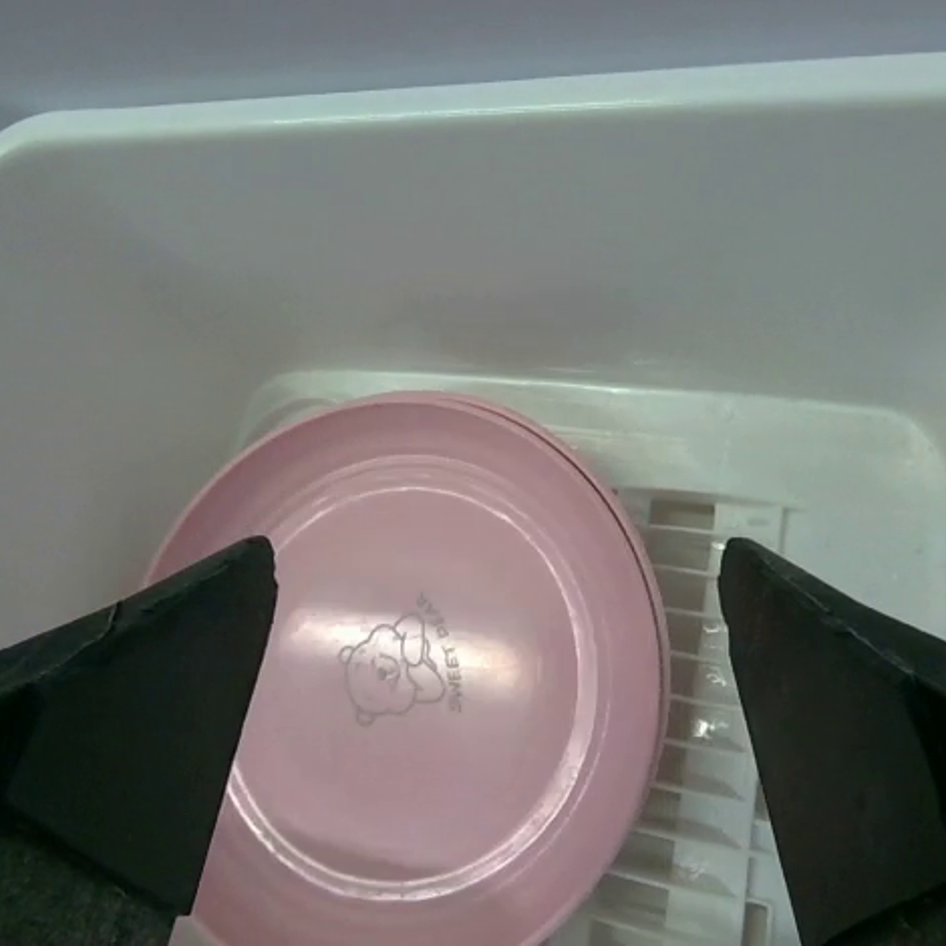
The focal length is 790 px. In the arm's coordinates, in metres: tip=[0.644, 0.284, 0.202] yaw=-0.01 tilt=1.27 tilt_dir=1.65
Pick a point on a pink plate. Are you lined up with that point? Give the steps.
Pink plate: at (449, 749)
Spot straight below the gripper: (609, 645)
Offset right in the image ≈ -0.058 m
Offset up in the image ≈ -0.031 m
Image right, in the arm's axes = (cos(yaw), sin(yaw)) = (cos(-0.01), sin(-0.01)) = (1.000, -0.010)
Image up, in the arm's axes = (-sin(yaw), cos(yaw)) = (0.010, 1.000)
Move = offset right × image right + offset up × image up = -0.058 × (1.000, -0.010) + (-0.031) × (0.010, 1.000) = (-0.058, -0.030) m
Goal = tip + move = (0.644, 0.284) + (-0.058, -0.030) = (0.586, 0.254) m
Length of the move = √((-0.058)² + (-0.030)²) = 0.065 m
Lined up (within 0.02 m)? 0.065 ≥ 0.02, so no
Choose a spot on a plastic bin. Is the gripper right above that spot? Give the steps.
Plastic bin: at (830, 302)
Spot straight below the gripper: (609, 645)
Offset right in the image ≈ 0.077 m
Offset up in the image ≈ 0.095 m
Image right, in the arm's axes = (cos(yaw), sin(yaw)) = (cos(-0.01), sin(-0.01)) = (1.000, -0.010)
Image up, in the arm's axes = (-sin(yaw), cos(yaw)) = (0.010, 1.000)
Move = offset right × image right + offset up × image up = 0.077 × (1.000, -0.010) + 0.095 × (0.010, 1.000) = (0.078, 0.094) m
Goal = tip + move = (0.644, 0.284) + (0.078, 0.094) = (0.722, 0.378) m
Length of the move = √(0.078² + 0.094²) = 0.122 m
Lined up (within 0.02 m)? 0.122 ≥ 0.02, so no
